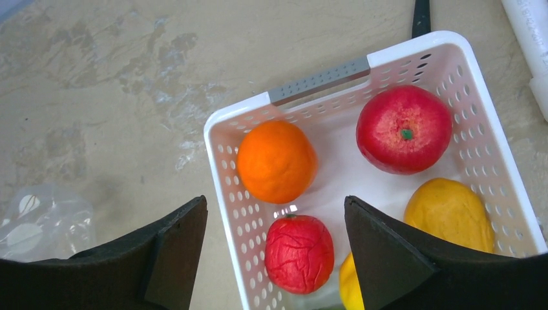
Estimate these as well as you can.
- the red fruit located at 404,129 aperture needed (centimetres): 6.9
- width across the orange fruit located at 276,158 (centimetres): 6.8
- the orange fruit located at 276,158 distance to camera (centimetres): 23.0
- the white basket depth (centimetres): 21.7
